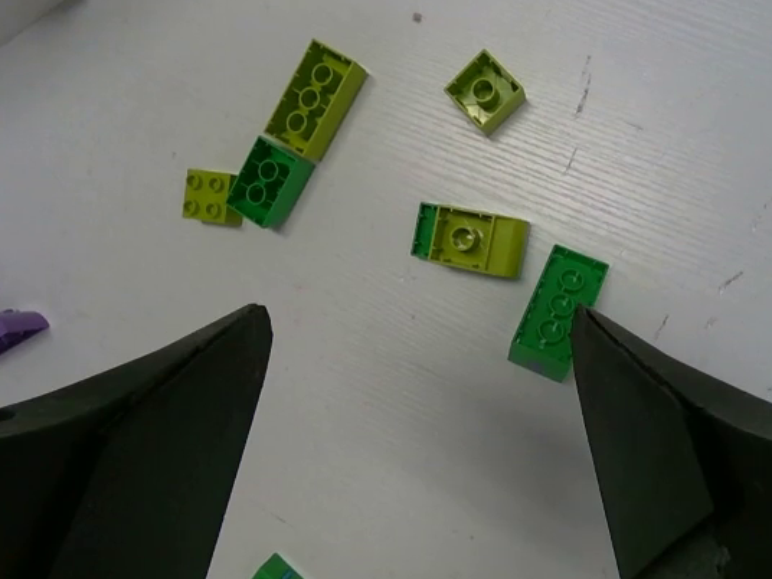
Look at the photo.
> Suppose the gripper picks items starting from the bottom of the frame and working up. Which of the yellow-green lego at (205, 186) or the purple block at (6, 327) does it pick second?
the yellow-green lego
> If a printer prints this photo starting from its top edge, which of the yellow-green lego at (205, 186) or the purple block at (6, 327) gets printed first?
the yellow-green lego
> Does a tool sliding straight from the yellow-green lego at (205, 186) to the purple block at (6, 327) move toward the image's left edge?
yes
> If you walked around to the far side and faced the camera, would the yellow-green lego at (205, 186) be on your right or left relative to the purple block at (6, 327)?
left
